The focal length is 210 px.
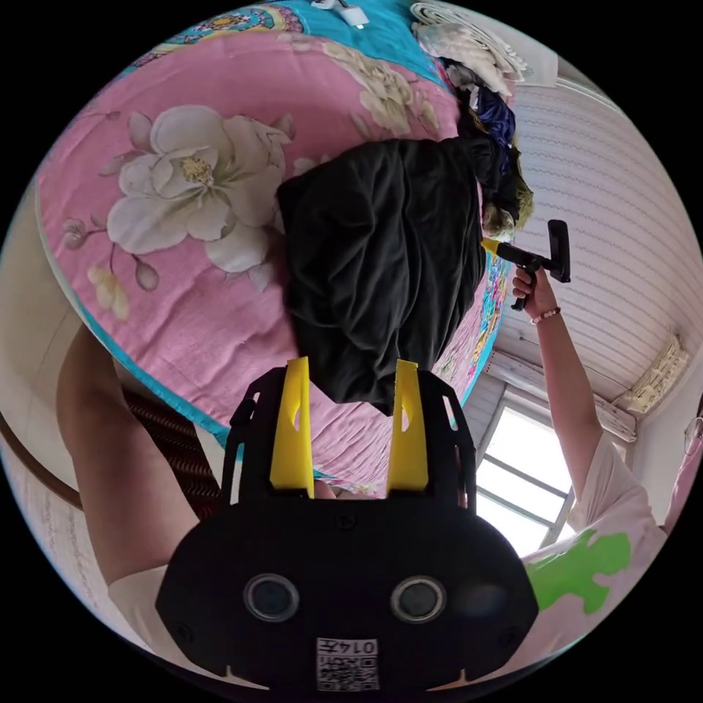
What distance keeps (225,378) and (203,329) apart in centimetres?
6.0

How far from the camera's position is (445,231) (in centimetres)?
26.5

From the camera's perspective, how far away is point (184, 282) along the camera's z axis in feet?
0.399

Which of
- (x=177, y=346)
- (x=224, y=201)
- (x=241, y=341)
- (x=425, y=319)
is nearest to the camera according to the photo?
(x=224, y=201)

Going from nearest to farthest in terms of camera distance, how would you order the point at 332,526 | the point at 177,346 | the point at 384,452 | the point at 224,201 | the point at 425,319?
the point at 332,526
the point at 224,201
the point at 177,346
the point at 425,319
the point at 384,452

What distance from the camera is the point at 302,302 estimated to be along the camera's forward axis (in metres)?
0.184

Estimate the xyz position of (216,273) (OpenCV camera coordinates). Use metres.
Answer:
(-0.114, -0.070, 0.137)

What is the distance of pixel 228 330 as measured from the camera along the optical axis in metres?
0.168

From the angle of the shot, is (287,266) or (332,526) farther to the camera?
(287,266)

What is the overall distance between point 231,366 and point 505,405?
10.403 feet

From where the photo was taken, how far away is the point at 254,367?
0.205 metres

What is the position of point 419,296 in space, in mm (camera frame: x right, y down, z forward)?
(92, -90, 283)

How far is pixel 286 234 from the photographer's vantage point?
6.39 inches

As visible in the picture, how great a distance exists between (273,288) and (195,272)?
7.4cm

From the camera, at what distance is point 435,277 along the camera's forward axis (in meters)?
0.284

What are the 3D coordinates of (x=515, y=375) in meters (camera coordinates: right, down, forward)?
(2.097, 0.210, 2.203)

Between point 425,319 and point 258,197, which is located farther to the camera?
point 425,319

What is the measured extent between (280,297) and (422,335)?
215mm

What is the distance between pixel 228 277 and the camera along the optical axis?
14.6cm

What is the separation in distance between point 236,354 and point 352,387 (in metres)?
0.152

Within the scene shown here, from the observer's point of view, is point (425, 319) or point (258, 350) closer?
point (258, 350)

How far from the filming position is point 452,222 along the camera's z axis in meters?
0.265

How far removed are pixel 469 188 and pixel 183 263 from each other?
45.1 cm
